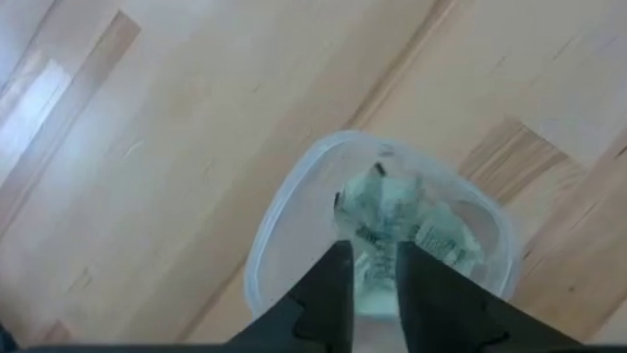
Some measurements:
Relative to the camera, the surface at <498, 287> sits at a depth of 17cm.
The estimated depth of the surface at <184, 19> from the camera is 24cm.
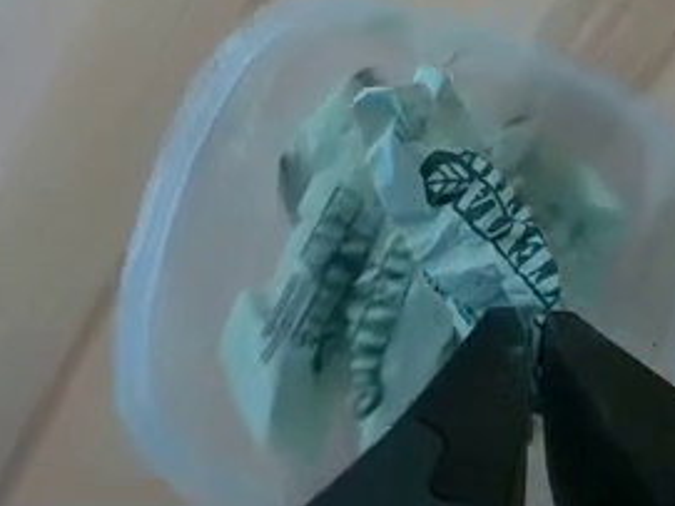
Relative to the camera, the surface at <666, 110> sits at a depth of 16cm.
The estimated depth of the surface at <133, 21> from the camera is 18cm.
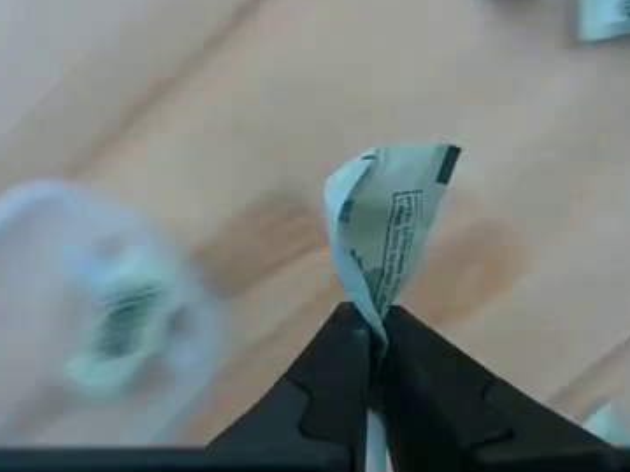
Relative to the camera, the surface at <388, 135> sits at a depth of 21cm.
The estimated depth of the surface at <574, 364> from the camera is 21cm.
